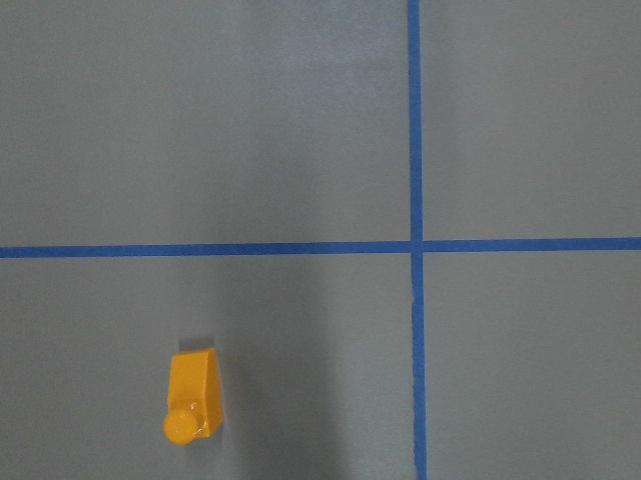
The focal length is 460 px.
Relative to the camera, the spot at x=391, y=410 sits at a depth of 38.4 centimetres.
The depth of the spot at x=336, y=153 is 39.4 centimetres.
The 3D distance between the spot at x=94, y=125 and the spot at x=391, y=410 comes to 35.7 centimetres.
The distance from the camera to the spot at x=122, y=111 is 41.0 centimetres.
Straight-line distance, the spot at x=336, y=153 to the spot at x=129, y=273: 20.8 centimetres.
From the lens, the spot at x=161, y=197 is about 40.5 centimetres away.
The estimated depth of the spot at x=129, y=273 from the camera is 40.6 centimetres.
